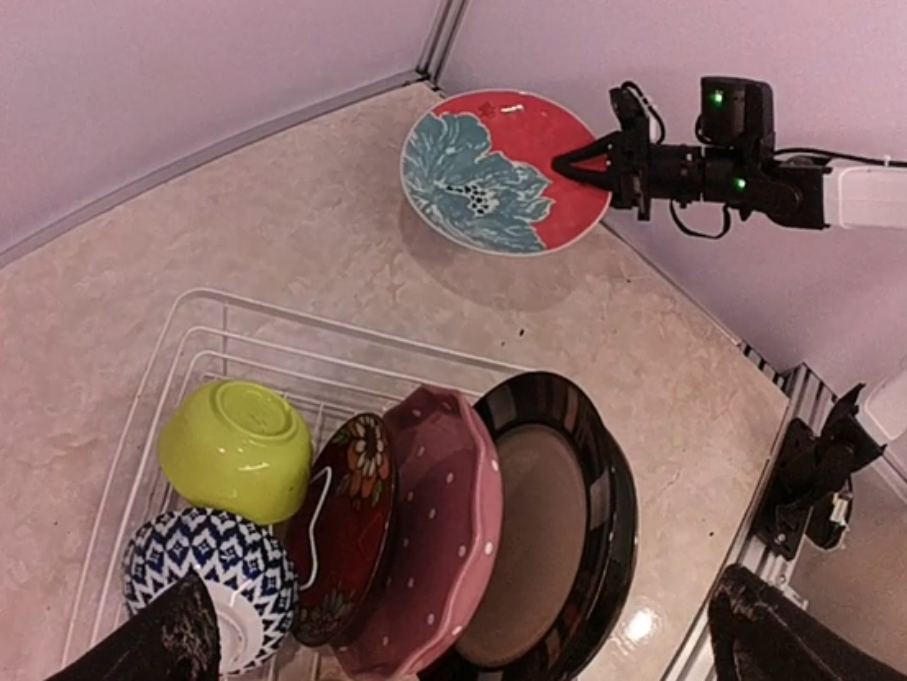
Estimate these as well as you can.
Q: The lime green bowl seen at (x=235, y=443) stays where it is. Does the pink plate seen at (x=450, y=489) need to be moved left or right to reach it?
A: left
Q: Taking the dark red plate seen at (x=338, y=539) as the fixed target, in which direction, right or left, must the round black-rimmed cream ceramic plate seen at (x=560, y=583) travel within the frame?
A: left
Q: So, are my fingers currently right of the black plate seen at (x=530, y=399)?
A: no
